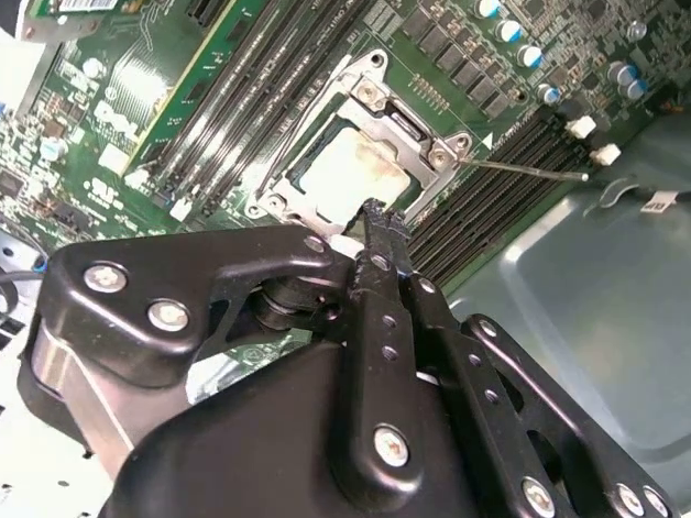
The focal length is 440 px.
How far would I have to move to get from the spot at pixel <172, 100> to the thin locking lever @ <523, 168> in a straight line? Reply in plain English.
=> The thin locking lever @ <523, 168> lies at a distance from the spot at pixel <172, 100> of about 16 centimetres.
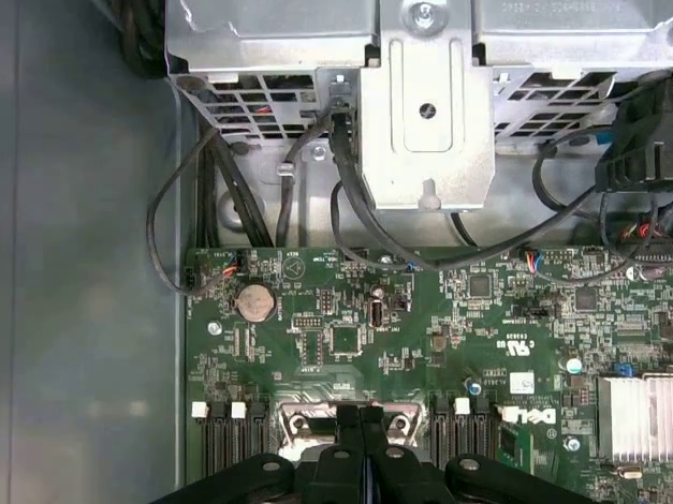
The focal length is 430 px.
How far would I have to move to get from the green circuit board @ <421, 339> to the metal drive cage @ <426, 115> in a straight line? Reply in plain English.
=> The metal drive cage @ <426, 115> lies at a distance from the green circuit board @ <421, 339> of about 13 centimetres.
